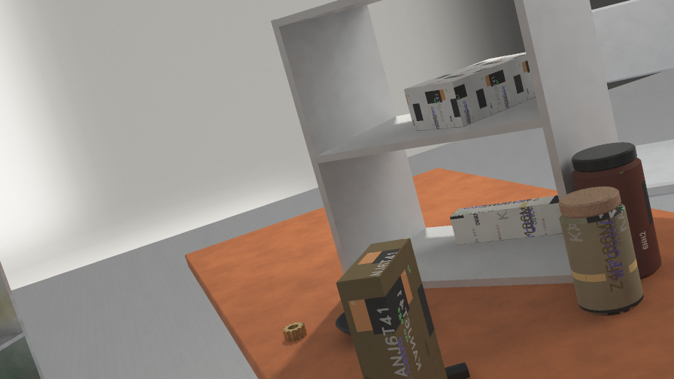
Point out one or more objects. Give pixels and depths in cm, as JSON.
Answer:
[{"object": "box", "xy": [470, 93], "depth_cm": 101.6}, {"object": "gear", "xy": [294, 332], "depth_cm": 102.4}, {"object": "jar", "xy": [600, 251], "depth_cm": 82.5}]

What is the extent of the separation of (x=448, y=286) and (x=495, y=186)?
0.512m

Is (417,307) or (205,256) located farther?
(205,256)

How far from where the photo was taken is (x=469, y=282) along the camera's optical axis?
40.98 inches

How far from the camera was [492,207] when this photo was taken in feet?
3.835

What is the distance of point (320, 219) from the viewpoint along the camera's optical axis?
1.658 m

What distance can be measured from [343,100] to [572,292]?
44.8cm

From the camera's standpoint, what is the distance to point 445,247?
1200mm

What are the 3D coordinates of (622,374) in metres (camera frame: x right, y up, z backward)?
(0.262, -0.170, -0.721)

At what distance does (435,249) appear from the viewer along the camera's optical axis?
120.6cm

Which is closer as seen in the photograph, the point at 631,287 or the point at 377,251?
the point at 377,251

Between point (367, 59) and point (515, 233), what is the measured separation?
0.359m

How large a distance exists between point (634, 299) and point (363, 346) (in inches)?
13.98

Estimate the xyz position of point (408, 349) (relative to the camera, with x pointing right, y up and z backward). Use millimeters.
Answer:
(59, -132, -649)

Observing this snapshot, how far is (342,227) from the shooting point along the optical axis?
1.148 m

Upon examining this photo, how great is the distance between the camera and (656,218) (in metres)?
1.102

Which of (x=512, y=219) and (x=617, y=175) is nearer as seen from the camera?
(x=617, y=175)

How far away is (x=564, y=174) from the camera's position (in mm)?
930
